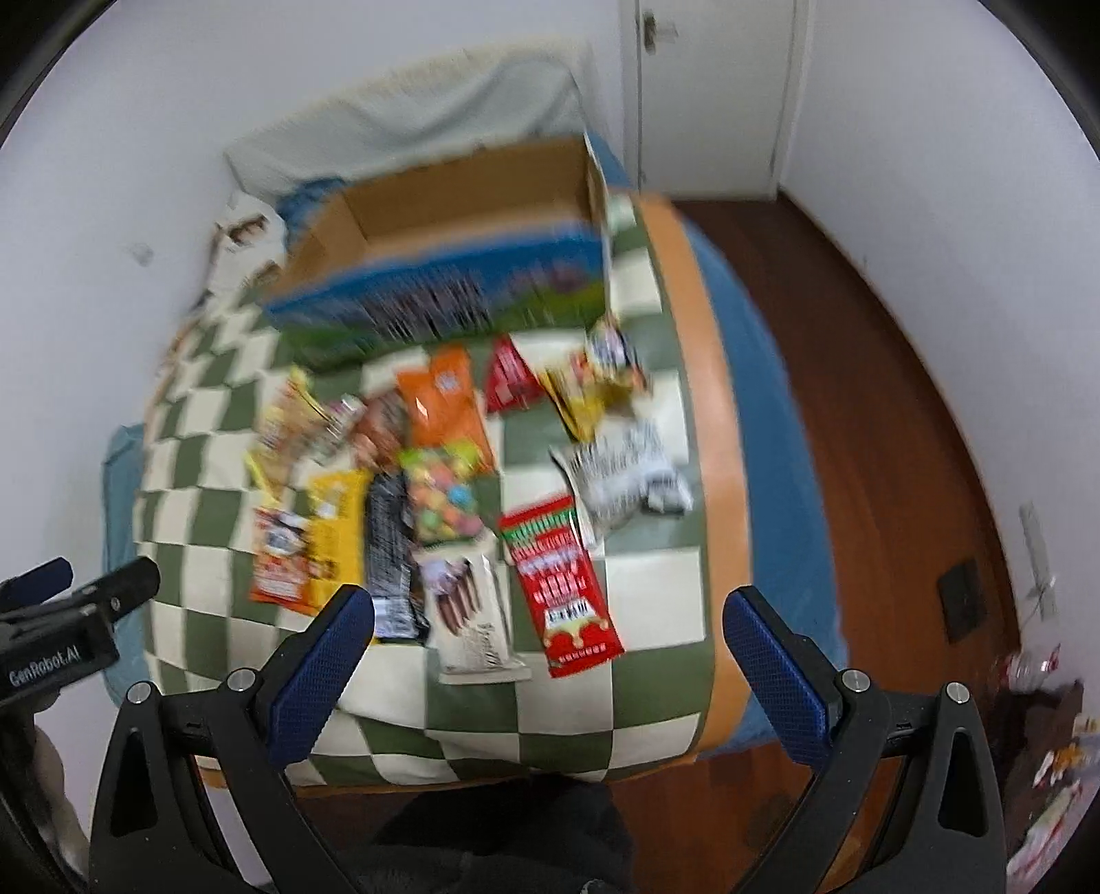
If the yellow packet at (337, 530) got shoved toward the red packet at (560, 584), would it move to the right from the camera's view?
yes

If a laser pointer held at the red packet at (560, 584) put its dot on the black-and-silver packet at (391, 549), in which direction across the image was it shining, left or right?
left

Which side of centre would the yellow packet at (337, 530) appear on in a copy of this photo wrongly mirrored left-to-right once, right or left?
right

